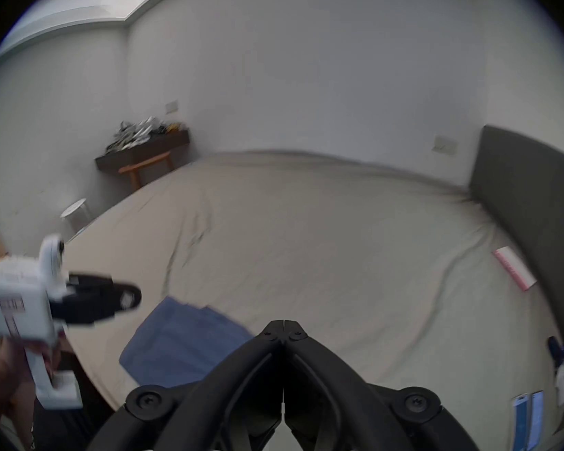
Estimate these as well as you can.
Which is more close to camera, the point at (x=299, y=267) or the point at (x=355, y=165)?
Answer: point at (x=299, y=267)
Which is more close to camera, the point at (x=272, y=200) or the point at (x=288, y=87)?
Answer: point at (x=272, y=200)
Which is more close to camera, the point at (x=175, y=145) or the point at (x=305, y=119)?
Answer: point at (x=305, y=119)
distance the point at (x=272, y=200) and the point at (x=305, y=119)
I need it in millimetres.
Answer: 807
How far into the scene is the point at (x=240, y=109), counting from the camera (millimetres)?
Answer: 1289
